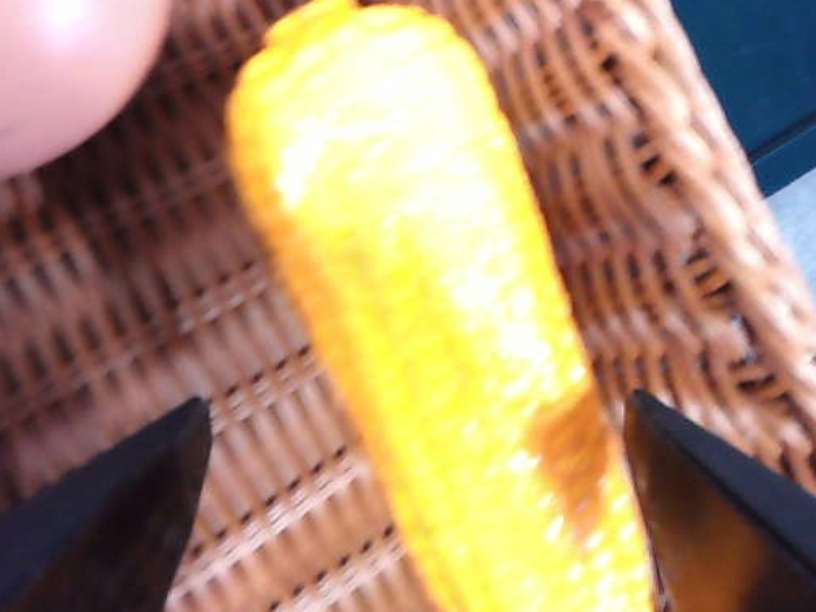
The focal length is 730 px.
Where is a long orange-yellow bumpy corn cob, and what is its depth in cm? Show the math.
Pixel: (433, 352)
Endpoints: (332, 378), (560, 278)
Size in pixels = sqrt((560 - 332)^2 + (378 - 278)^2) = 249 px
Real size: about 4.3 cm
Depth = focal length * real size / size in pixels = 730 * 4.3 / 249 = 12.6 cm
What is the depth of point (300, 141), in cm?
11.3
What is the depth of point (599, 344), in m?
0.150
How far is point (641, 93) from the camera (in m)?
0.123
